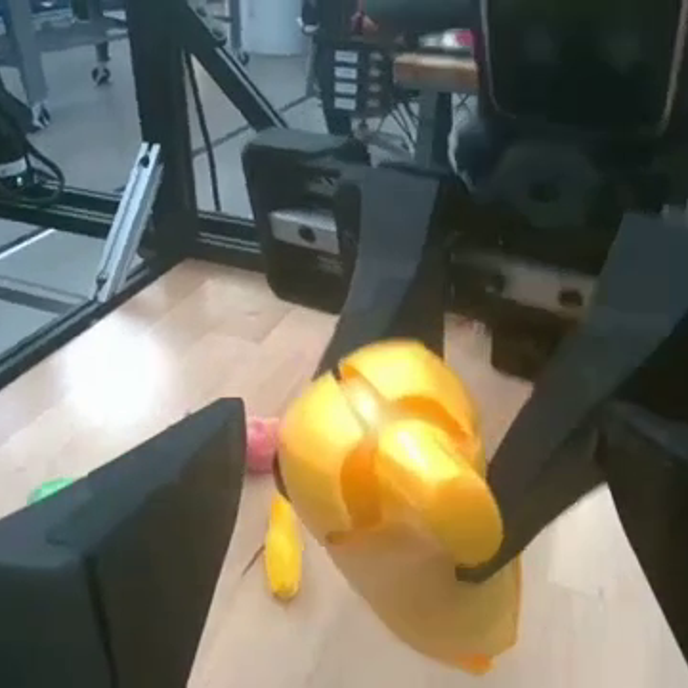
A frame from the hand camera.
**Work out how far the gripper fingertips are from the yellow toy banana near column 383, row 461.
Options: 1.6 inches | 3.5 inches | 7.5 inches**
1.6 inches

